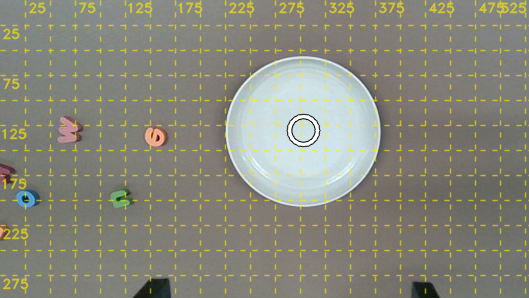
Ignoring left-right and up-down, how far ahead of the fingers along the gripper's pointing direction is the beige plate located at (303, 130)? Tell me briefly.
0.387 meters.

